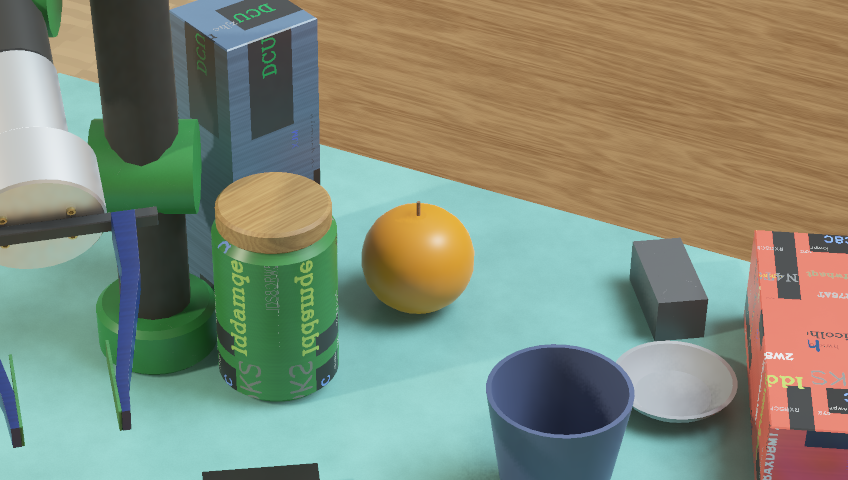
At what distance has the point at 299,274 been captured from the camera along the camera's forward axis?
3.947ft

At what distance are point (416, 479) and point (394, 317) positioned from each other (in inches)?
6.33

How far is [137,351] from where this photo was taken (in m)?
1.267

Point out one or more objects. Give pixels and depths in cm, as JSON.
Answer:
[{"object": "bowl", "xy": [678, 380], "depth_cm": 127.8}, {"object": "jar", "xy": [276, 286], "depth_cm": 120.3}]

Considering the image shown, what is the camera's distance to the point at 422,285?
4.260 ft

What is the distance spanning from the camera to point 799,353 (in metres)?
1.195

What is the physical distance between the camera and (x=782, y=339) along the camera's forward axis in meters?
1.206

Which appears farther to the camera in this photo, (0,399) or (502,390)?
(502,390)

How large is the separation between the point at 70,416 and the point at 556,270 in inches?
13.73

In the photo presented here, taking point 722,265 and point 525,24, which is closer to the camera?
point 722,265

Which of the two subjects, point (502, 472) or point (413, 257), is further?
point (413, 257)

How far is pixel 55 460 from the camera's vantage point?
1.214m

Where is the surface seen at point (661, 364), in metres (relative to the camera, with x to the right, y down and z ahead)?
(0.152, 0.080, 1.287)

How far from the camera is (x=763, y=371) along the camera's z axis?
1194mm

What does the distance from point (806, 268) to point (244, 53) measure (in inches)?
14.79

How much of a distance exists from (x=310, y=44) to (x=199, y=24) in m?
0.070

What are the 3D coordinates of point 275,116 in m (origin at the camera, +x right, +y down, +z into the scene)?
(-0.093, -0.078, 1.266)

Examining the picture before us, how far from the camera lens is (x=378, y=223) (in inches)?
51.93
